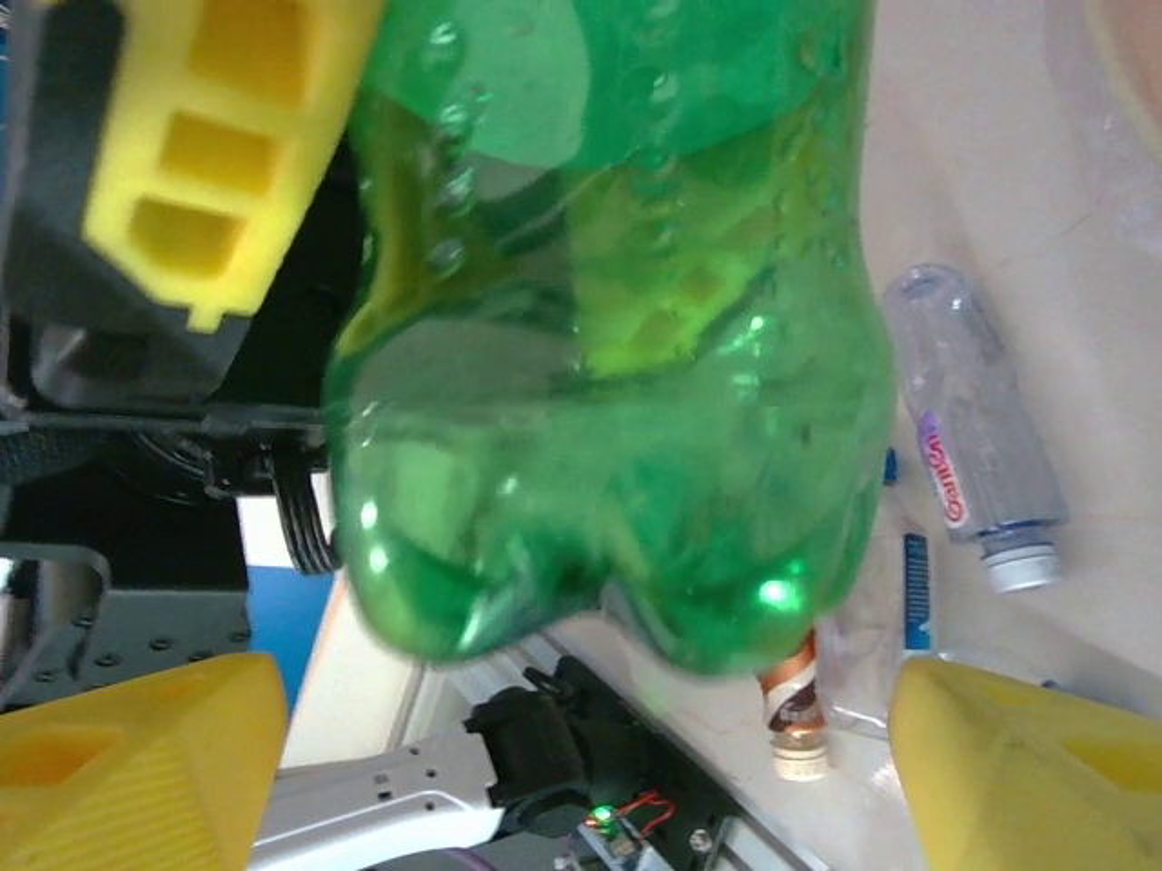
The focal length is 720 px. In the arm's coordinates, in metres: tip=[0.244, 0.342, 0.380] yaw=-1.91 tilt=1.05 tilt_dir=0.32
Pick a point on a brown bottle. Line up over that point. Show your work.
Brown bottle: pixel (794, 717)
Where the gripper would land: (1155, 664)
Error right in the image ~ -0.174 m
Error up in the image ~ -0.033 m
Image right, in the arm's axes = (cos(yaw), sin(yaw)) = (cos(-1.91), sin(-1.91)) = (-0.333, -0.943)
Image up, in the arm's axes = (-sin(yaw), cos(yaw)) = (0.943, -0.333)
Move = error right * image right + error up * image up = -0.174 * (-0.333, -0.943) + (-0.033) * (0.943, -0.333) = (0.027, 0.175) m
Target = tip + move = (0.244, 0.342) + (0.027, 0.175) = (0.271, 0.517) m
Distance to move = sqrt(0.027**2 + 0.175**2) = 0.177 m
Lined up to begin with (within 0.02 m)? 0.177 >= 0.02, so no
